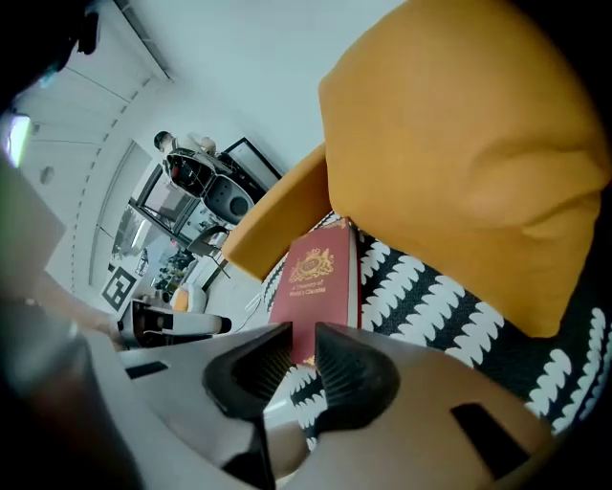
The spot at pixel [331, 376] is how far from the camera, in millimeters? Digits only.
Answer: 78
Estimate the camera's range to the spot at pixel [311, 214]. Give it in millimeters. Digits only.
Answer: 472
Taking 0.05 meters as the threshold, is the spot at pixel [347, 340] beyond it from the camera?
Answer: Yes.
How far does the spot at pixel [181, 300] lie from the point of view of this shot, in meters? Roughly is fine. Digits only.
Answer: 1.40
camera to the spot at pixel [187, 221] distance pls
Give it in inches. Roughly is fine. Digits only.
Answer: 67
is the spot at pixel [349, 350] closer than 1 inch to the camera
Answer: No.
